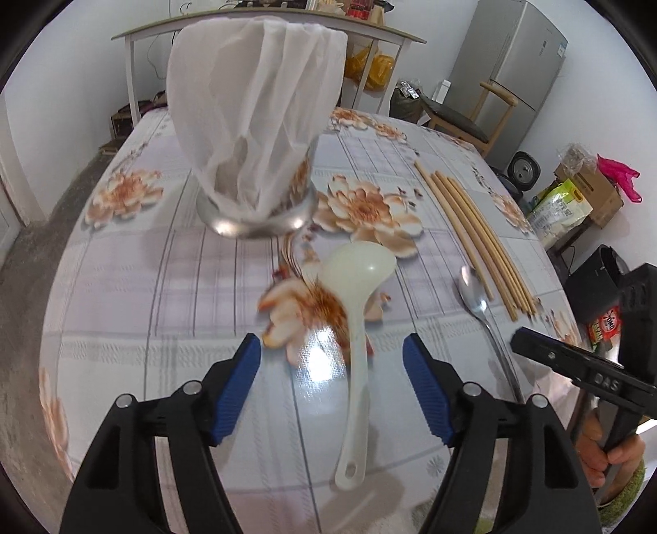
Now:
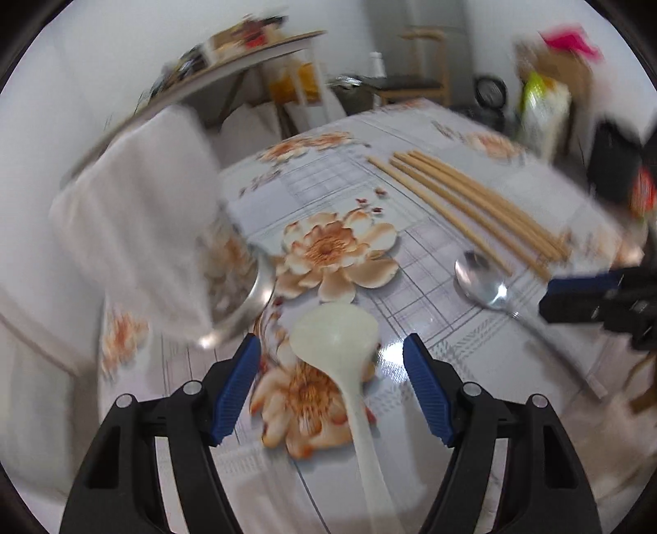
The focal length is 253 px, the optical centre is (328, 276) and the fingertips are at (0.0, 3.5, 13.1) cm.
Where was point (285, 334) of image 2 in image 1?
[314, 255]
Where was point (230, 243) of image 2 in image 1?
[305, 164]
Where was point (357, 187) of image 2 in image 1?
[401, 179]
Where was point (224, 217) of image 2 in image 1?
[314, 139]
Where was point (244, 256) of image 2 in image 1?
[305, 178]
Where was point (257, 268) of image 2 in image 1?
[306, 194]
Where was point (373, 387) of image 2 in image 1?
[376, 327]
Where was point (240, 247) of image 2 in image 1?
[307, 168]
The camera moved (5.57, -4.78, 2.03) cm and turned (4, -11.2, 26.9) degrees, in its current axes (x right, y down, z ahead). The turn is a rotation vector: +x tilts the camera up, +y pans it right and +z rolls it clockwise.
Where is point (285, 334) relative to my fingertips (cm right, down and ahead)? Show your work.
Same point in image 1: (314, 255)
Lens distortion: small
Without the rotation = (314, 255) rotated by (-4, 11.2, -26.9) degrees = (358, 269)
Parallax in x = 358 - 285 = 73 px
Pixels from centre = 358 - 328 = 30 px
Depth = (focal length × move right - pixels from centre × move ahead) / parallax = (253 × 5.57 - 30 × 2.03) / 73 = (1409.21 - 60.9) / 73 = 1348.31 / 73 = 18.5 cm
Right of the camera = (x - centre x) × depth / focal length = (285 - 328) × 18.5 / 253 = -3.1 cm
Down from the camera = (y - centre y) × depth / focal length = (334 - 276) × 18.5 / 253 = 4.2 cm
From the fingertips = (right, down, depth) - fingertips = (-3.1, 4.2, 18.5) - (0.0, 3.5, 13.1) = (-3.1, 0.7, 5.4) cm
Between the fingers? no
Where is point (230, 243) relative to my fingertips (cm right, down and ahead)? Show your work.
Same point in image 1: (305, 164)
Lens distortion: small
Without the rotation = (305, 164) rotated by (-4, 11.2, -26.9) degrees = (310, 196)
Parallax in x = 310 - 230 = 80 px
Pixels from centre = 310 - 328 = -18 px
Depth = (focal length × move right - pixels from centre × move ahead) / parallax = (253 × 5.57 - (-18) × 2.03) / 80 = (1409.21 - (-36.54)) / 80 = 1445.75 / 80 = 18.1 cm
Right of the camera ≈ -7.5 cm
Down from the camera ≈ -2.5 cm
From the fingertips = (right, down, depth) - fingertips = (-7.5, -2.5, 18.1) - (0.0, 3.5, 13.1) = (-7.5, -6.0, 5.0) cm
Between the fingers? no
